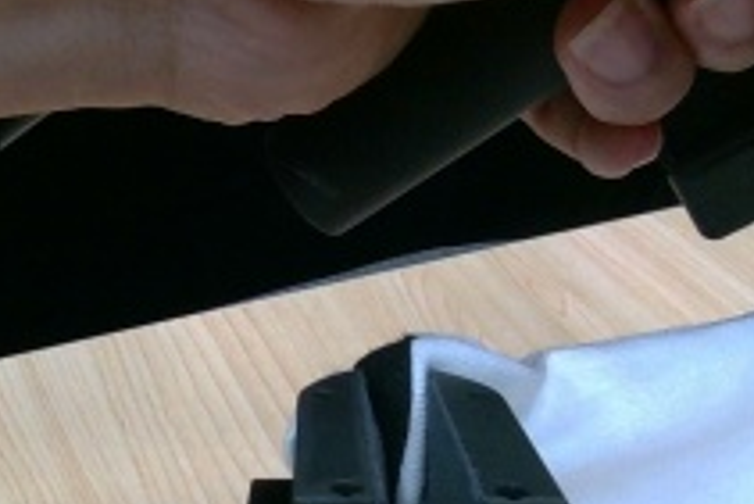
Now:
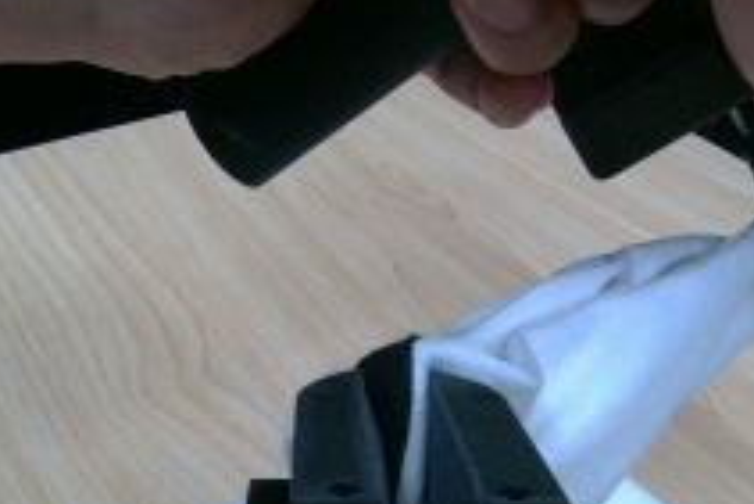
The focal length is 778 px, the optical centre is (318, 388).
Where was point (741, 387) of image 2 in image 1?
out of view
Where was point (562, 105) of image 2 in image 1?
moved
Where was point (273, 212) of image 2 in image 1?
hidden
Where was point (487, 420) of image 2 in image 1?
on the gripper
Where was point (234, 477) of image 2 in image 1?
out of view
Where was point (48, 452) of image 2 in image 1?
out of view
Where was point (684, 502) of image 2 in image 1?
out of view
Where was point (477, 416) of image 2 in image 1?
on the gripper
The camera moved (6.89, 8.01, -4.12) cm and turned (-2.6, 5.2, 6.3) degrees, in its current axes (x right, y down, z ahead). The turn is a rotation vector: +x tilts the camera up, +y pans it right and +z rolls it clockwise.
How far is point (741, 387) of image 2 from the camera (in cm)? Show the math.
Same point in image 1: out of view, so can't triangulate
Depth ≈ 32.0 cm
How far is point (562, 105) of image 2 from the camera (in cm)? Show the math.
Same point in image 1: it moved, so can't triangulate
Depth ≈ 13.6 cm
